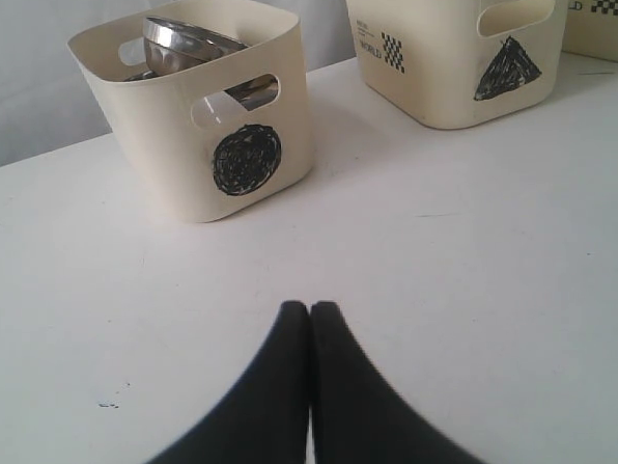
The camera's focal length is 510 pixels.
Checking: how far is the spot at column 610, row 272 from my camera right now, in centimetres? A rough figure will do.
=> 34 centimetres
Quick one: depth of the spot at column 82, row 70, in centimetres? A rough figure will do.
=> 41 centimetres
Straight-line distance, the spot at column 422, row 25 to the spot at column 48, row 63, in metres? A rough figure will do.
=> 0.49 metres
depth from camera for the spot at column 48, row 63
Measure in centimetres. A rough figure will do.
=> 66 centimetres
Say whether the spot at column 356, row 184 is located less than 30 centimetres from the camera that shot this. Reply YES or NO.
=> NO
